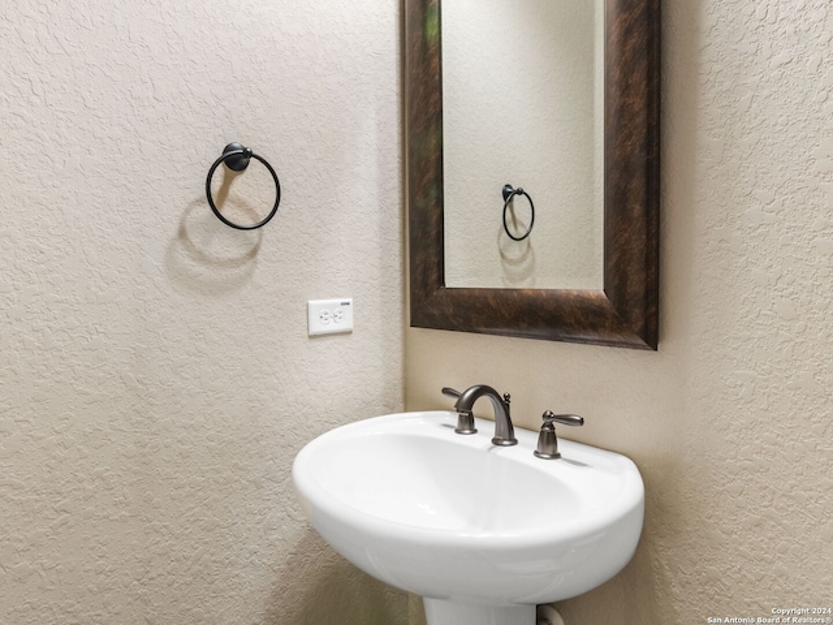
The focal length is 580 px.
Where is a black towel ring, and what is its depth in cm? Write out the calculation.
Position in the image: (240, 164)
Endpoints: (229, 143), (257, 228)
Span in pixels = sqrt((257 - 229)^2 + (228 - 143)^2) = 89 px
Actual span ≈ 18.2 cm
Distance = focal length * actual span / span in pixels = 580 * 18.2 / 89 = 118.6 cm
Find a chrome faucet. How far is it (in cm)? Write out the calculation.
Position in the image: (499, 413)
Endpoints: (447, 387), (517, 439)
Span in pixels = sqrt((517 - 447)^2 + (439 - 387)^2) = 87 px
Actual span ≈ 17.6 cm
Distance = focal length * actual span / span in pixels = 580 * 17.6 / 87 = 117.3 cm
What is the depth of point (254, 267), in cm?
126.7
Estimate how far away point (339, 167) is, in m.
1.389
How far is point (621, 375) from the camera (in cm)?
108.9
